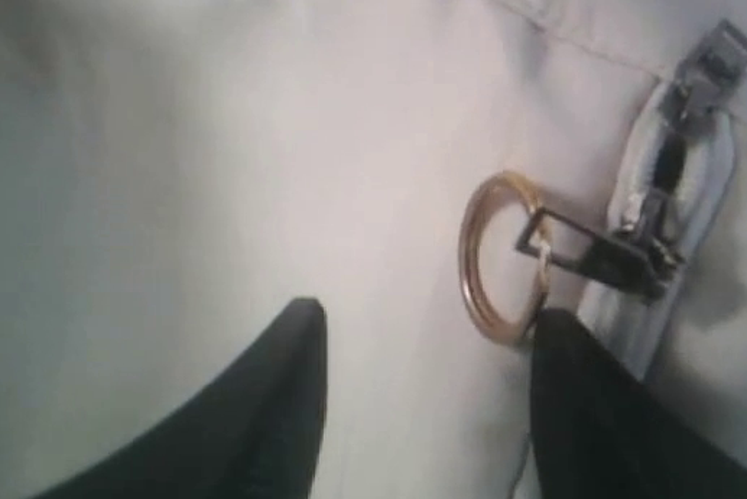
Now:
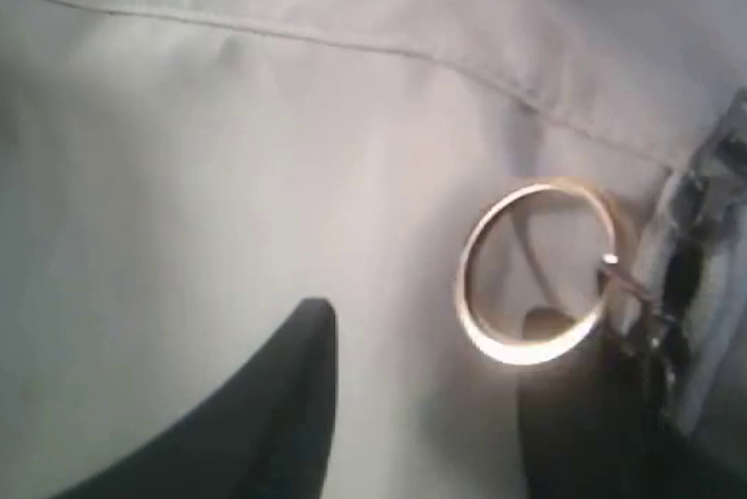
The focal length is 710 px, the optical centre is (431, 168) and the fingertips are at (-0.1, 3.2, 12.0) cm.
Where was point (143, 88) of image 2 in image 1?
[179, 24]
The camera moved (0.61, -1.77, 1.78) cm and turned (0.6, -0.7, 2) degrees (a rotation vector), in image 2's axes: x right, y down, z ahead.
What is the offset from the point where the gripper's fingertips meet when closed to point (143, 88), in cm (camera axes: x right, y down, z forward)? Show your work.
In image 1: (179, 24)
Lens distortion: small
Without the rotation = (179, 24) rotated by (-0.6, 0.7, -2) degrees = (185, 41)
Disparity in y = 41 - 88 = -47 px
Pixels from centre = 41 - 168 = -127 px
Depth = (focal length * move down - pixels from centre * move ahead) / disparity = (710 * (-1.77) - (-127) * 1.78) / (-47) = (-1256.7 - (-226.06)) / (-47) = -1030.64 / (-47) = 21.9 cm
Right of the camera = (x - centre x) * depth / focal length = (143 - 431) * 21.9 / 710 = -8.9 cm
Down from the camera = (y - centre y) * depth / focal length = (88 - 168) * 21.9 / 710 = -2.5 cm
From the fingertips = (right, down, depth) - fingertips = (-8.9, -2.5, 21.9) - (-0.1, 3.2, 12.0) = (-8.8, -5.7, 9.9) cm
Would the fingertips close on that exact spot? no
